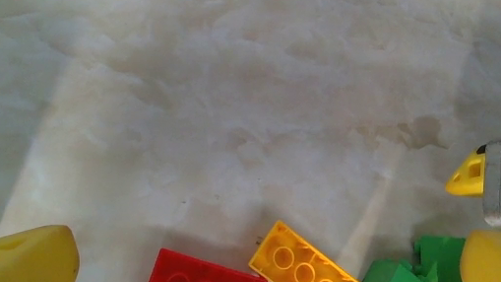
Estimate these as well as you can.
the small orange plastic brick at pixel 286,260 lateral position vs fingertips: right by 0.4 inches
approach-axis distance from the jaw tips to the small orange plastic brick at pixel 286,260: 3.8 inches
